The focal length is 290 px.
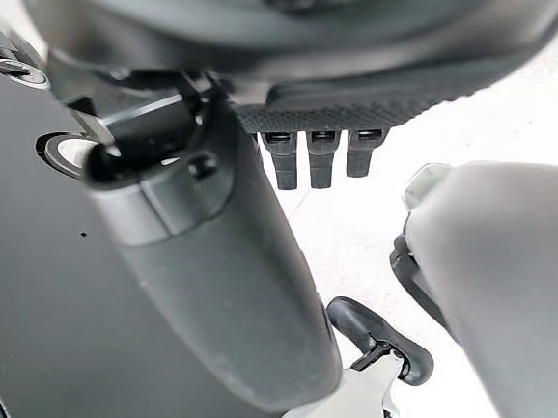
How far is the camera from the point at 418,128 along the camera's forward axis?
0.500 metres

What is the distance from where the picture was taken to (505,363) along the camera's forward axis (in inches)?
4.92

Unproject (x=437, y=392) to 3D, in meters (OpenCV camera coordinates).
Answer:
(0.281, 0.326, 0.499)

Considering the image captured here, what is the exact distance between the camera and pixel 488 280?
9.8 centimetres

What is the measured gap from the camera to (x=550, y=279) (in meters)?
0.087

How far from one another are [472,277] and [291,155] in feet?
0.312

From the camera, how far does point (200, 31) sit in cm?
4.4

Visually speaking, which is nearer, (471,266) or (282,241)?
(282,241)

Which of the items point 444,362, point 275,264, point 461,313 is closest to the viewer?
point 275,264

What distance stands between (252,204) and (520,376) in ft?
0.474

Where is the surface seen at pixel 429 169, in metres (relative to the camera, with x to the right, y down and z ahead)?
(0.112, -0.030, 0.216)

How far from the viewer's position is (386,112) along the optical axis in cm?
7.0

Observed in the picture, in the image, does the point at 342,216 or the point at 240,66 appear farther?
the point at 342,216

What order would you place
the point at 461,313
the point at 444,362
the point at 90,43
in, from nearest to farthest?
the point at 90,43 < the point at 461,313 < the point at 444,362

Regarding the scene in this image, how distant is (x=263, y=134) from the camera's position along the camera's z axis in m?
0.120

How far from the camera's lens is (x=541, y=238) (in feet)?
0.305

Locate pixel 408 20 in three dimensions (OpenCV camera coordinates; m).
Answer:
(0.019, -0.027, 0.042)

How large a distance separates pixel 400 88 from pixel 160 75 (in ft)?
0.142

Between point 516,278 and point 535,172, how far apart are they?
44mm

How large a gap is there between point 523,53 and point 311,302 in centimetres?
6.8

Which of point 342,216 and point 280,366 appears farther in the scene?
point 342,216

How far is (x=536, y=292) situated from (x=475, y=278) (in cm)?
1.7

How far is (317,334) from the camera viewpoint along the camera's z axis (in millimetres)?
79
